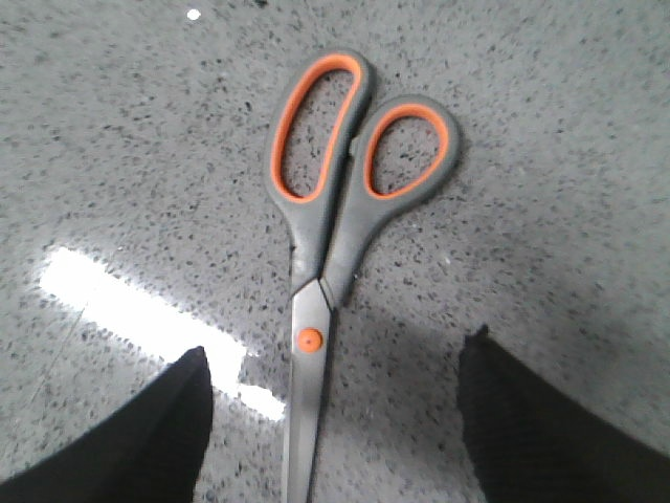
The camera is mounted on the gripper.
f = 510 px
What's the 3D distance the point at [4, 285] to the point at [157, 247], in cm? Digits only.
6.5
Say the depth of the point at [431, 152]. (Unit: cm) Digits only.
22.0
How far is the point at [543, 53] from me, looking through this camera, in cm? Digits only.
22.4
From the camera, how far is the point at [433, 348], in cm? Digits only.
20.9
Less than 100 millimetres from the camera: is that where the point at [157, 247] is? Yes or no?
No.
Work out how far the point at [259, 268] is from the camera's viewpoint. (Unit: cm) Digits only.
21.5
